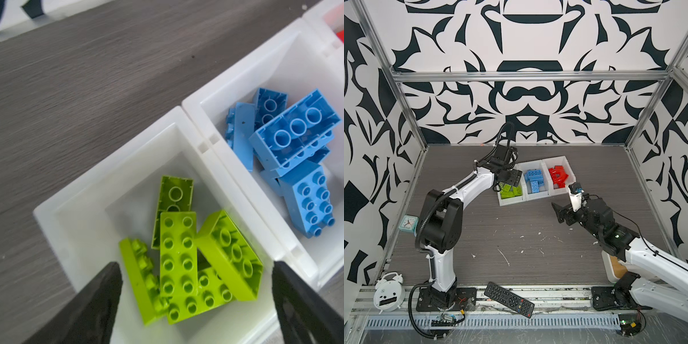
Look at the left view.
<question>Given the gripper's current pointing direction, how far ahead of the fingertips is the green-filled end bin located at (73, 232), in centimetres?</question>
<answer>about 3.8 cm</answer>
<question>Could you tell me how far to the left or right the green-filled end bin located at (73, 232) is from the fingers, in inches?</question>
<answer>3.2 in left</answer>
